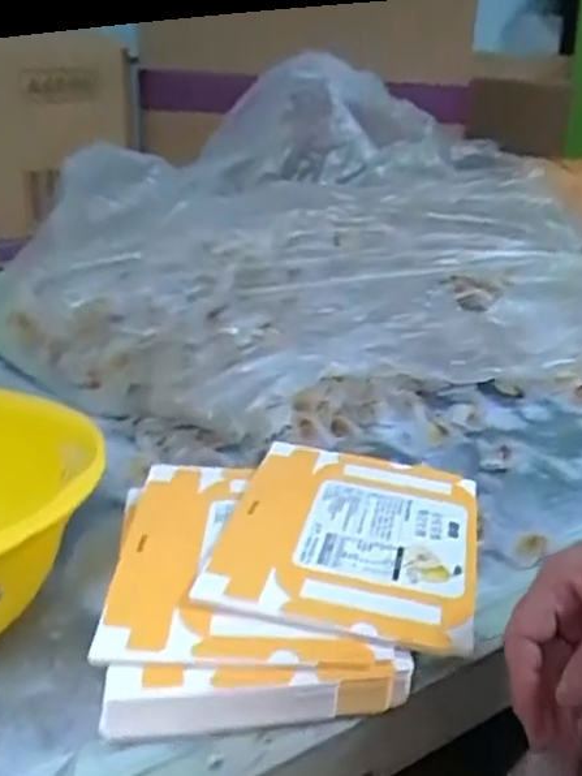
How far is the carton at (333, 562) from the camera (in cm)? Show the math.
Opposite edges: (192, 586), (473, 648)
True size: about 16.4 cm
Apparent size = sqrt((473 - 192)^2 + (648 - 586)^2) = 288 px
Focal length: about 770 px
Distance = focal length * true size / apparent size = 770 * 16.4 / 288 = 43.8 cm
